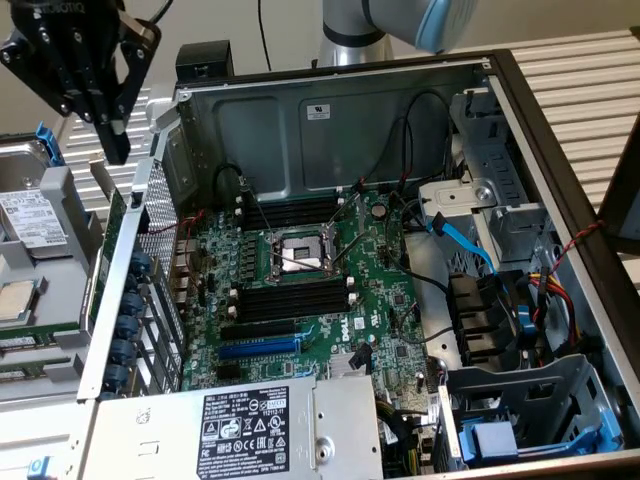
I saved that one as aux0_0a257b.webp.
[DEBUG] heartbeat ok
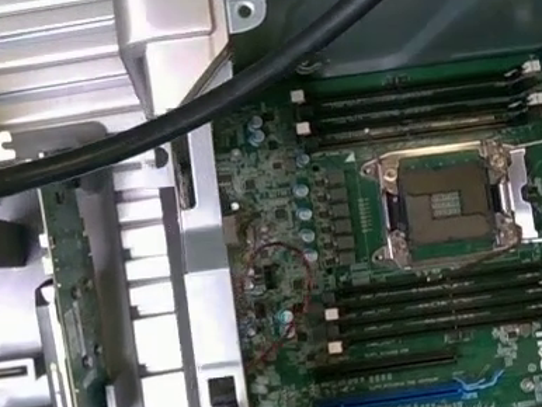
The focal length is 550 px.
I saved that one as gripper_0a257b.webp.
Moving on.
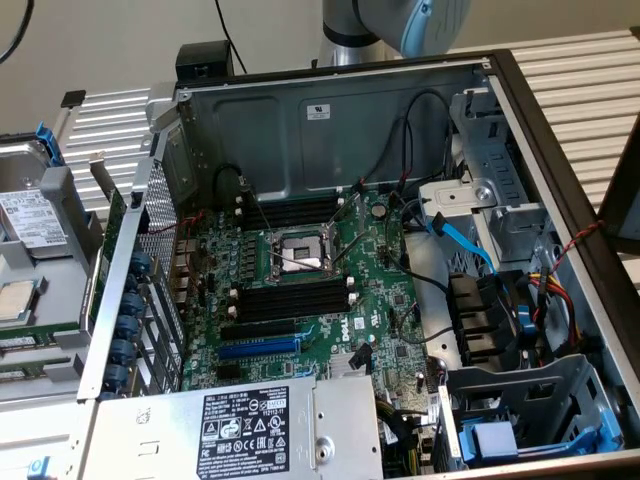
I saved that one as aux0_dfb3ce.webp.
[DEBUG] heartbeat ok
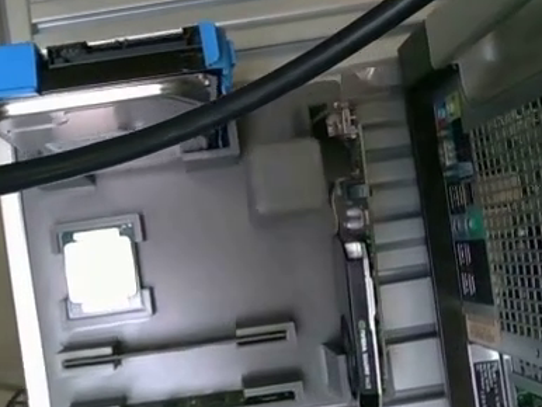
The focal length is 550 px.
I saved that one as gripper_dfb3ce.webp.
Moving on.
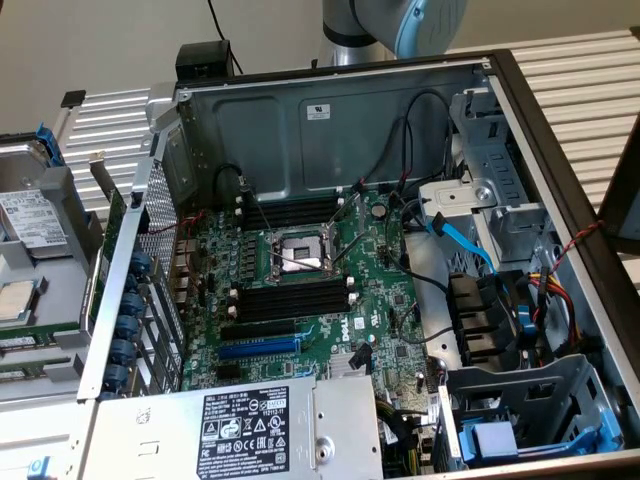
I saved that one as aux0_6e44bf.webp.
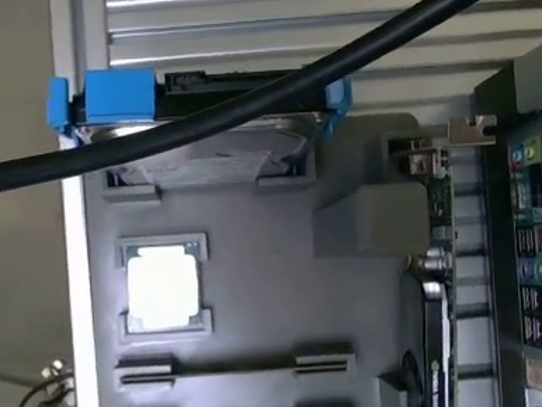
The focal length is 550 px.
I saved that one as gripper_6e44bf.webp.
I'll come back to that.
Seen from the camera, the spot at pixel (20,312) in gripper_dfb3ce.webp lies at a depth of 13.4 inches.
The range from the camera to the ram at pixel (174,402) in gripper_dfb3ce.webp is 13.2 inches.
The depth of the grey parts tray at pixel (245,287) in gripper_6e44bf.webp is 13.9 inches.
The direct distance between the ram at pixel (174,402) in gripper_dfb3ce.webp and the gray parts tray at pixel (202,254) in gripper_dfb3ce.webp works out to 3.7 inches.
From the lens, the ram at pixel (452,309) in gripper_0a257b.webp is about 14.4 inches away.
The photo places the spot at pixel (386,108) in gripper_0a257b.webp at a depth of 14.7 inches.
